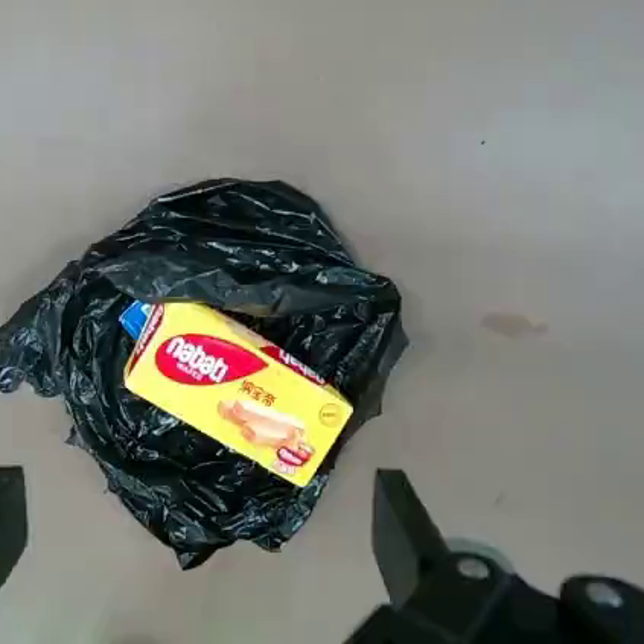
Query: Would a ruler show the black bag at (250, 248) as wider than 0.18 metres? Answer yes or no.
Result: Yes.
